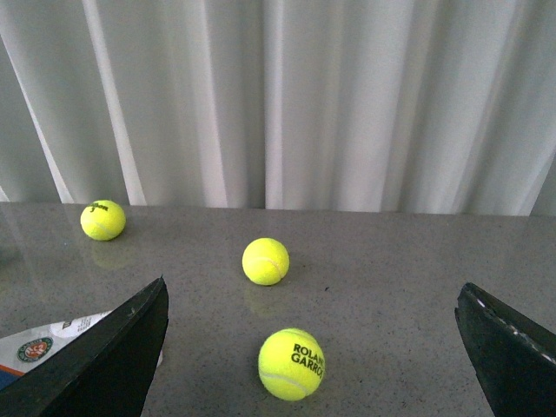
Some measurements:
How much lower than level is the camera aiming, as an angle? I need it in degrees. 28
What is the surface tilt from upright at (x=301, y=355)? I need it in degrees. 64
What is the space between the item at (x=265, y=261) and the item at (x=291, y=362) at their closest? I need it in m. 0.122
